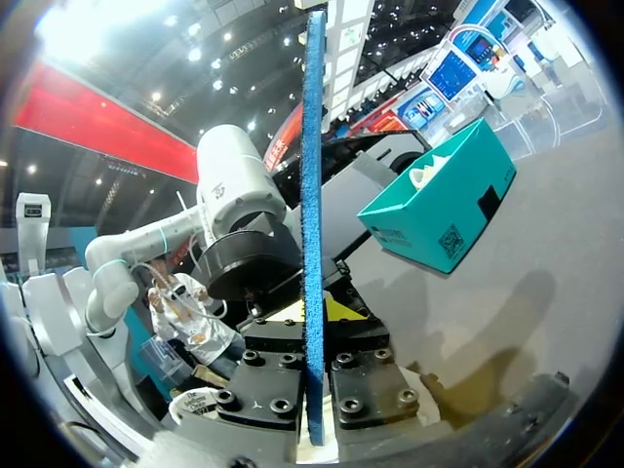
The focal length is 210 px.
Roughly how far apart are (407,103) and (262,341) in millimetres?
7653

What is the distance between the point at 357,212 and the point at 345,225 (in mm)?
231

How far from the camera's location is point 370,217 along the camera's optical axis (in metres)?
0.495

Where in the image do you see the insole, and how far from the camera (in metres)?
(312, 195), 0.072 metres

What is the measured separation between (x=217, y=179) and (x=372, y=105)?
26.333 feet

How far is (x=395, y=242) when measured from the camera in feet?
1.475

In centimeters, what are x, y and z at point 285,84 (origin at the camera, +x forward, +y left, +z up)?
(540.4, 98.4, 442.0)

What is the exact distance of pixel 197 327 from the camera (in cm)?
107.9

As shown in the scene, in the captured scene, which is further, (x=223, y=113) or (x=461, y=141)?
(x=223, y=113)

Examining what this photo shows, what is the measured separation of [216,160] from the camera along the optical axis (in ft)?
0.778

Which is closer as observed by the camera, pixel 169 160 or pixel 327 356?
pixel 327 356

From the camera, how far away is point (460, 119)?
4.032m

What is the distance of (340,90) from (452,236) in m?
7.970

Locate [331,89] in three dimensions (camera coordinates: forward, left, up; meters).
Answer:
(6.194, -0.552, 4.783)

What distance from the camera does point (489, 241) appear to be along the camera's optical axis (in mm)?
244

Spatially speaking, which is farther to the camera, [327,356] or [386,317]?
[386,317]

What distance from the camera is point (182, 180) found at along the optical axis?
5.154 meters

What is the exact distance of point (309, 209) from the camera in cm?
7.2
